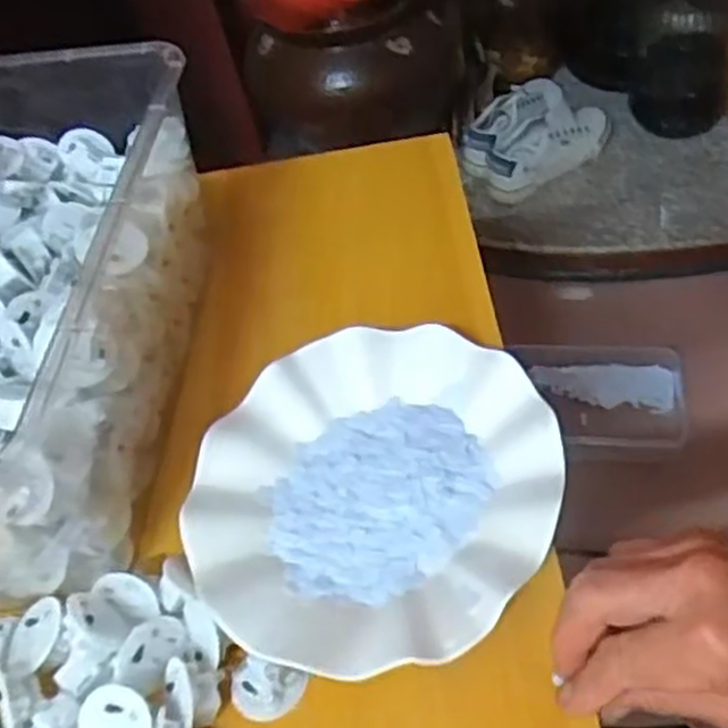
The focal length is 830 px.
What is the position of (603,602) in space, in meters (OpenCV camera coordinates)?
(0.098, 0.095, 0.342)

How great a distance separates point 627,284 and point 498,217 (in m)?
0.214

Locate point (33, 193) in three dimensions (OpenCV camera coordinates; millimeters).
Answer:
(-197, -108, 550)

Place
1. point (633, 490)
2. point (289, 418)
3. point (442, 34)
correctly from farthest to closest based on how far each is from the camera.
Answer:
point (442, 34) → point (633, 490) → point (289, 418)

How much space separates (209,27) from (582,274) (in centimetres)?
65.5

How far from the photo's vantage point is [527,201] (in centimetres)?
119.7

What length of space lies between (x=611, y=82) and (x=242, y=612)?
1176mm

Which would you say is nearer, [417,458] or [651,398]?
[417,458]

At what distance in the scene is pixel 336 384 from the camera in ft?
1.634

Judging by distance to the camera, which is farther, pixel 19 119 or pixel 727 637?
pixel 19 119

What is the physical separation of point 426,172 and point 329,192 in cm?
8.2

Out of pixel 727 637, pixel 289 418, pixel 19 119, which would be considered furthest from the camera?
pixel 19 119

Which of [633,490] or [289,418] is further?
[633,490]

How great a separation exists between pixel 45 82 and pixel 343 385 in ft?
1.021

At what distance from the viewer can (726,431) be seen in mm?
978

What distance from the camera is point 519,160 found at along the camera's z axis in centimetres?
117.8

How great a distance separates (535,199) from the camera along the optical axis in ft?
3.923

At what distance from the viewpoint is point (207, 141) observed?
4.563 ft

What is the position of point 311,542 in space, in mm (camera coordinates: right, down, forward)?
(-21, 84, 442)

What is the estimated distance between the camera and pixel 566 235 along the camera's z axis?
46.27 inches

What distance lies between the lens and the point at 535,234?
117.6cm

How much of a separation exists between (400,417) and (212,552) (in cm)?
11.3

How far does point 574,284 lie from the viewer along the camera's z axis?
3.872ft
